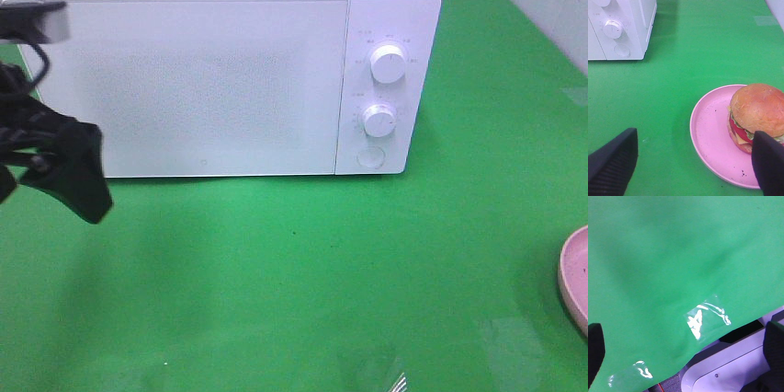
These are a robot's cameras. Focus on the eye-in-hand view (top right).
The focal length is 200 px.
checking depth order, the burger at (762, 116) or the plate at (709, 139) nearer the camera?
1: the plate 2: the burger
2
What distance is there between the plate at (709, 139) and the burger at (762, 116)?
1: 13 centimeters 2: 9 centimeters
1
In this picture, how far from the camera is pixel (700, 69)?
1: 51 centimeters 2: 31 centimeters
1
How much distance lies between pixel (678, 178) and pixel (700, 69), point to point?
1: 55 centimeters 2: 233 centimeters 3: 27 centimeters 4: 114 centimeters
3
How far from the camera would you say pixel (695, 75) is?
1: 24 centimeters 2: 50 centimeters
2
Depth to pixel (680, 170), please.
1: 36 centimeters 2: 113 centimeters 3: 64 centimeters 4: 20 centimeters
1
